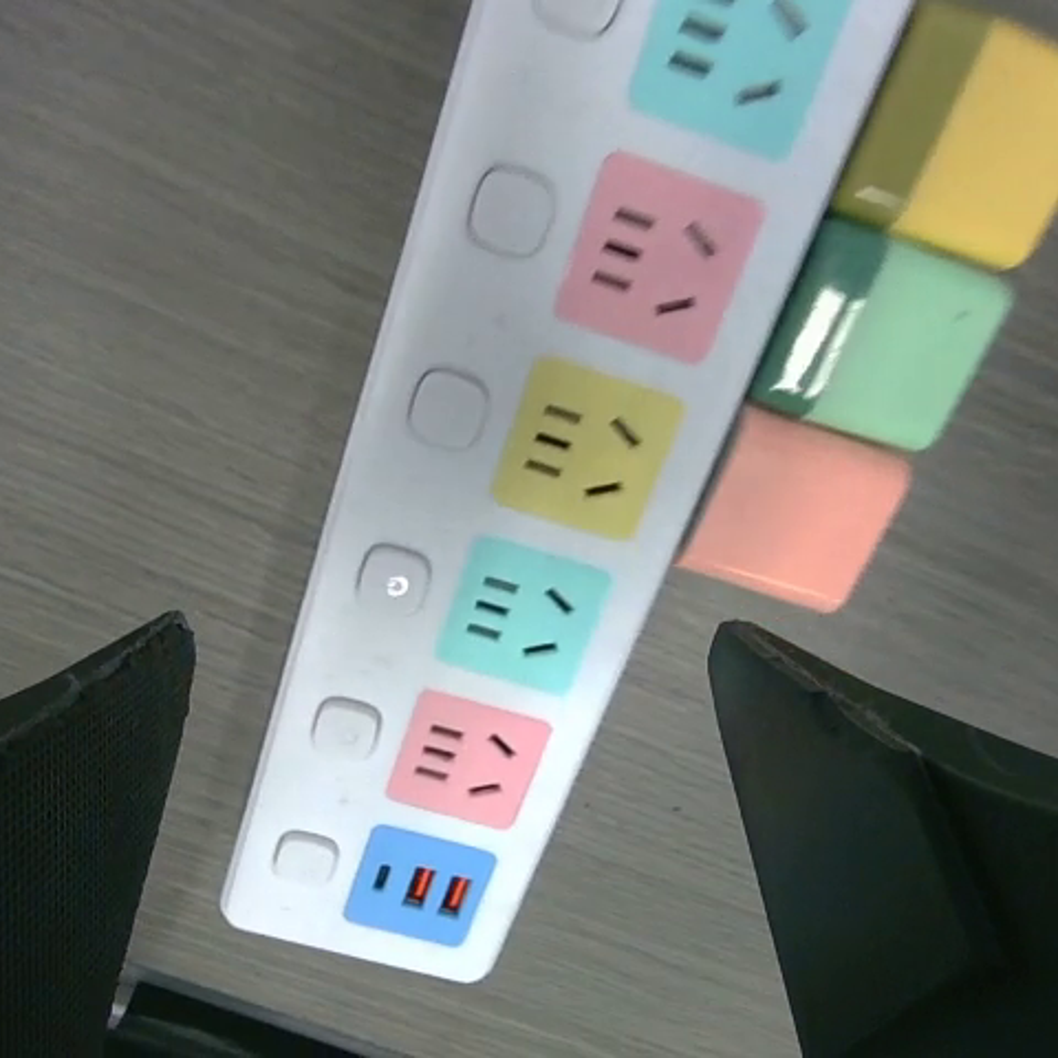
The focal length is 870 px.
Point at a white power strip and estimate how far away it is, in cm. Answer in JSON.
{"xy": [635, 164], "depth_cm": 16.8}
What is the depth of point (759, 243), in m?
0.174
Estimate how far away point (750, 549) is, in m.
0.198
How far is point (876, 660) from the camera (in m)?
0.240
